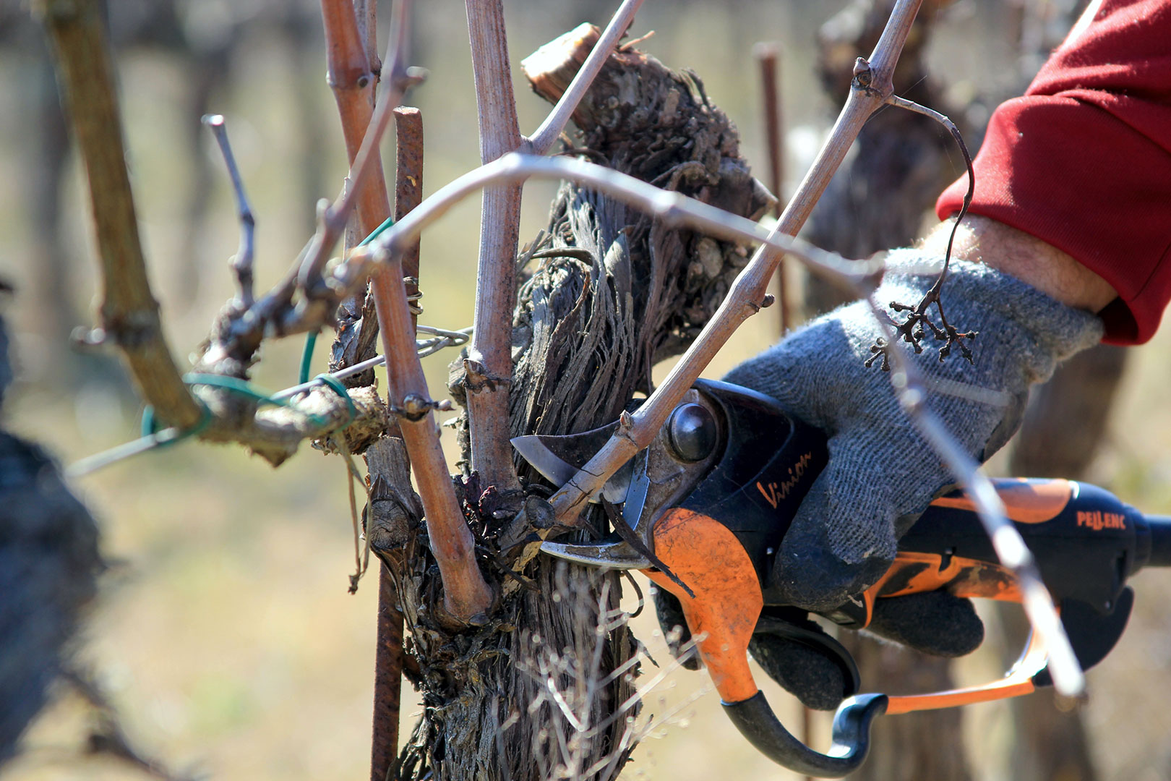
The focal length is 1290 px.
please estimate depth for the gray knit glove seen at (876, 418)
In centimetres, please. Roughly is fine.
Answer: 55
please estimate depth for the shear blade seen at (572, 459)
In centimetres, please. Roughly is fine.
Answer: 51
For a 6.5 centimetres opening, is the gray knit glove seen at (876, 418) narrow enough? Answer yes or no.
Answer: No.
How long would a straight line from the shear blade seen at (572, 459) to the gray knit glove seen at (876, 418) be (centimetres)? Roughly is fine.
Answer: 14
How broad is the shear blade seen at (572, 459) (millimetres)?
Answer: 22
